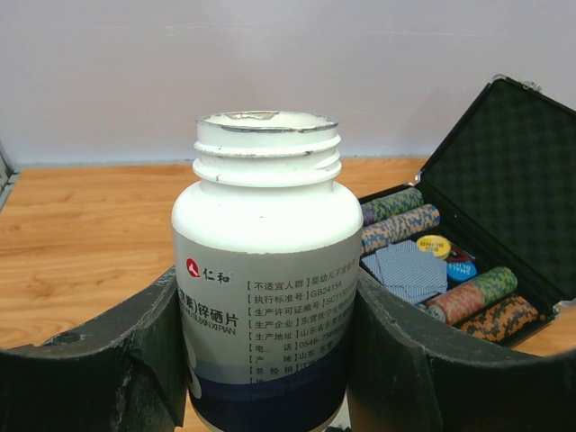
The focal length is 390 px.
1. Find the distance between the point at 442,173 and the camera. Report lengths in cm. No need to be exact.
Close to 67cm.
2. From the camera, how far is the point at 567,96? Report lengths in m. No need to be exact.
Around 0.81m.
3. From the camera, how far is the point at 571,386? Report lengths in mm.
I'd estimate 39mm.
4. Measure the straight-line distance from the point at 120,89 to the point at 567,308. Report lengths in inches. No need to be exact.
My estimate is 30in.
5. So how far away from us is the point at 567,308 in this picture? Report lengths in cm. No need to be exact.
Approximately 57cm.
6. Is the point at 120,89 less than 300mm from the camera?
no
